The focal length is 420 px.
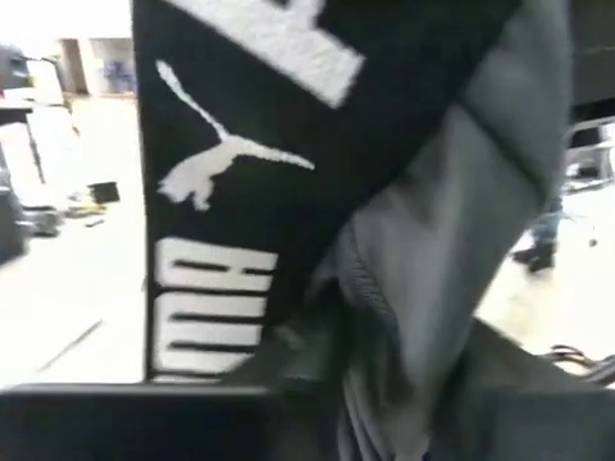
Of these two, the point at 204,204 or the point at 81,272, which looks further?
the point at 81,272

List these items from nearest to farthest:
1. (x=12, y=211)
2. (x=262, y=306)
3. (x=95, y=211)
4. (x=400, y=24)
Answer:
(x=400, y=24)
(x=262, y=306)
(x=12, y=211)
(x=95, y=211)

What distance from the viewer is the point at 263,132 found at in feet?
0.254

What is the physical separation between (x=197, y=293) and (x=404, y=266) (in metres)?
0.046

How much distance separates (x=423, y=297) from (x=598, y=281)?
317.7 cm

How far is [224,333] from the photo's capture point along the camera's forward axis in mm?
100

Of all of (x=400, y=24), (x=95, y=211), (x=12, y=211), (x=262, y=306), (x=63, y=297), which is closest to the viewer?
(x=400, y=24)

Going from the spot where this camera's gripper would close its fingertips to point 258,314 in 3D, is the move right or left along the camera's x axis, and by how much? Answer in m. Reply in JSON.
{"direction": "left", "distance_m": 0.030}

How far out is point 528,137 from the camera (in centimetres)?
7.0

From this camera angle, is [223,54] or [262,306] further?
[262,306]

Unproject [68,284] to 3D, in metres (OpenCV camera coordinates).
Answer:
(-1.519, 0.349, 2.759)

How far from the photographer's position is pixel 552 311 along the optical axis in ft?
7.554

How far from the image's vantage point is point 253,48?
70 millimetres

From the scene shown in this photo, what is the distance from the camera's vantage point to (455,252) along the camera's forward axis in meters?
0.073

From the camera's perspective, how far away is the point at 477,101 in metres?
0.071

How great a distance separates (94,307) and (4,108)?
2.137 m

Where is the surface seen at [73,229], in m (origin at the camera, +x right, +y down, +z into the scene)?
(-1.926, -0.004, 3.580)

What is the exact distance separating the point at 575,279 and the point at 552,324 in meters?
0.635

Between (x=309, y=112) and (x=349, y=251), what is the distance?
0.096 ft

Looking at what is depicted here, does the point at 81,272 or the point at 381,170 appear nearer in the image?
the point at 381,170

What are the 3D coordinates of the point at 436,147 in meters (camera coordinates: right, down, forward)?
(0.024, -0.015, 0.075)

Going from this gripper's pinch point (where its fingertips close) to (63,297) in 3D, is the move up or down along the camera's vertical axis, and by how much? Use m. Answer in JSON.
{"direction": "down", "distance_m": 0.388}

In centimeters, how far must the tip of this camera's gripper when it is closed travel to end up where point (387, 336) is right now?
2.7

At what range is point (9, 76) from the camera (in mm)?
3654

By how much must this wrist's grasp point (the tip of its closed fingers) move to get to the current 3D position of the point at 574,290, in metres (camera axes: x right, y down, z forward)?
(1.691, 0.361, 2.397)

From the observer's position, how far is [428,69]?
7.1 centimetres

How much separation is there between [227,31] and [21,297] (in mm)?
3111
